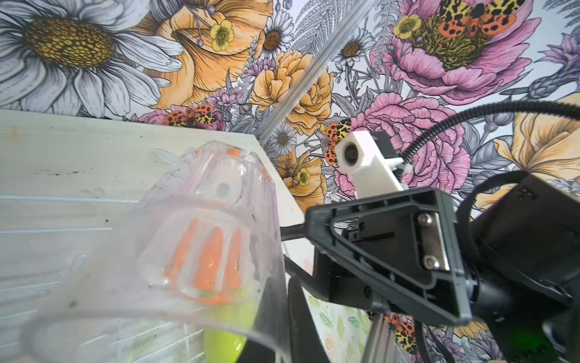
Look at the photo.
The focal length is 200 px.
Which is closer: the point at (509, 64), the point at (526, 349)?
point at (526, 349)
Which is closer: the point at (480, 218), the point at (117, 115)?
point at (480, 218)
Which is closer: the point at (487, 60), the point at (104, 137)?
point at (104, 137)
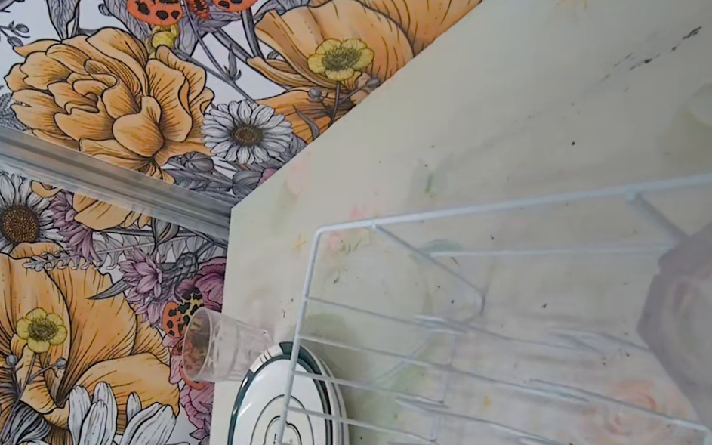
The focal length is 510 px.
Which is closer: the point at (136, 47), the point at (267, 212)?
point at (136, 47)
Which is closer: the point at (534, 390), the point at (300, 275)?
point at (534, 390)
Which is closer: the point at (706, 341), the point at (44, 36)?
point at (706, 341)
